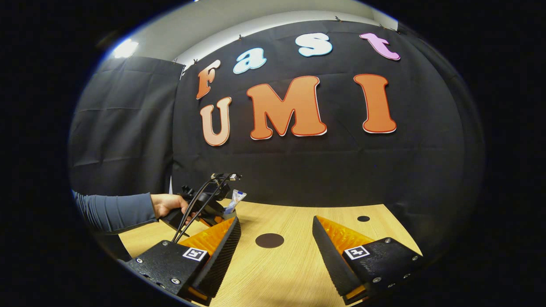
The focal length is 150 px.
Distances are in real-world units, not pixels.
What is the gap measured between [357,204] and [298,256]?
0.40m

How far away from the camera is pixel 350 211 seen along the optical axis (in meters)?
0.48

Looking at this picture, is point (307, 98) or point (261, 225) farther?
point (307, 98)

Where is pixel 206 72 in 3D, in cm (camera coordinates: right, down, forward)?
(-51.1, -71.3, 82.5)

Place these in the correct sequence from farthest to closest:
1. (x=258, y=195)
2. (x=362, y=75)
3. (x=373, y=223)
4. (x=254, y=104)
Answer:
(x=258, y=195) → (x=254, y=104) → (x=362, y=75) → (x=373, y=223)

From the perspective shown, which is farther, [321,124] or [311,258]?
[321,124]

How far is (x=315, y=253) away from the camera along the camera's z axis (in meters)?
0.27

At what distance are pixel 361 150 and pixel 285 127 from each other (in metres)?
0.34

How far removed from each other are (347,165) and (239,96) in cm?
65.2

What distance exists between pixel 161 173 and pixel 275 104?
0.92 metres

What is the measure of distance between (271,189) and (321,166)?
279 millimetres

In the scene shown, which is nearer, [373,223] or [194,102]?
[373,223]

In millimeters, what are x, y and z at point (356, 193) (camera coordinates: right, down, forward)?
(359, 195, 509)

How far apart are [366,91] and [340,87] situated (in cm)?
11.5

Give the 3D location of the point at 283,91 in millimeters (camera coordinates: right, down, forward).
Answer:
(47, -314, 577)

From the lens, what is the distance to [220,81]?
759 millimetres

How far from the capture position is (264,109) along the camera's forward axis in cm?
62.8

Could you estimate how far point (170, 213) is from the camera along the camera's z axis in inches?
9.49

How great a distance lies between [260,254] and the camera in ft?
0.95

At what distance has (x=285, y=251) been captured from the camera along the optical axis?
11.73 inches

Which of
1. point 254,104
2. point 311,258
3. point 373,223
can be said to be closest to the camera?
point 311,258

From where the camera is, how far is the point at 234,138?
735 millimetres

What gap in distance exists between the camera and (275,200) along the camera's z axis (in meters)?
0.68
